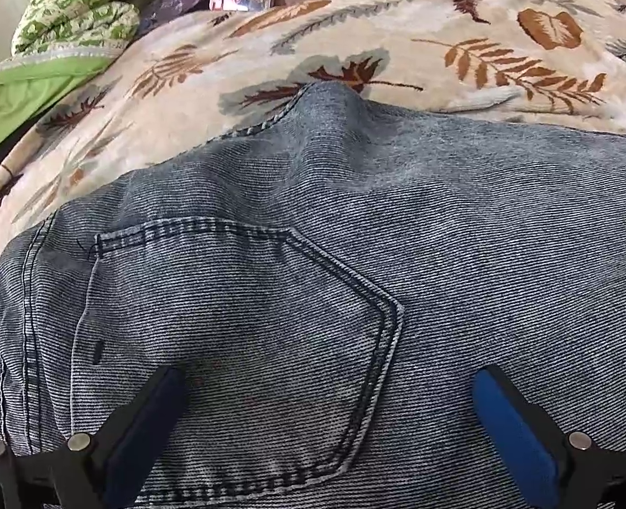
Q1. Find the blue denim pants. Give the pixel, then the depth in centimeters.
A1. [465, 233], 12.3 centimeters

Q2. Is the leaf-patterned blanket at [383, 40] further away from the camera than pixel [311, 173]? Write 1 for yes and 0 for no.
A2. 1

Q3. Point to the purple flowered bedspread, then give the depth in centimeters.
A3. I'd need a view that shows the purple flowered bedspread, and this one doesn't.

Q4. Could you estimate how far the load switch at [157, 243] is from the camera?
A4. I can't find the load switch in this picture.

